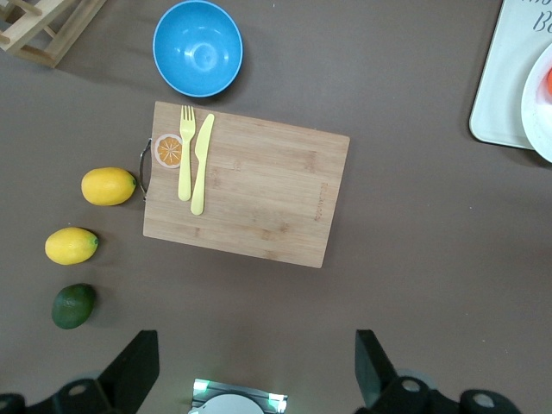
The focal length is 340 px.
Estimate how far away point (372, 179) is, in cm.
58.3
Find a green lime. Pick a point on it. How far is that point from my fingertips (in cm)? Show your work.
Where the fingertips would meet: at (257, 337), depth ≈ 16.4 cm
Green lime: at (73, 305), depth ≈ 59.4 cm
Forward = object depth − fingertip depth = 59.4 − 16.4 = 43.0 cm
Right of the fingertips ≈ -35.7 cm
Down from the fingertips ≈ 10.8 cm
Distance = √(forward² + right² + down²) = √(43.0² + (-35.7)² + 10.8²) = 56.9 cm
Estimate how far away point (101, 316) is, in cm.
65.2
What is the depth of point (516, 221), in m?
0.590
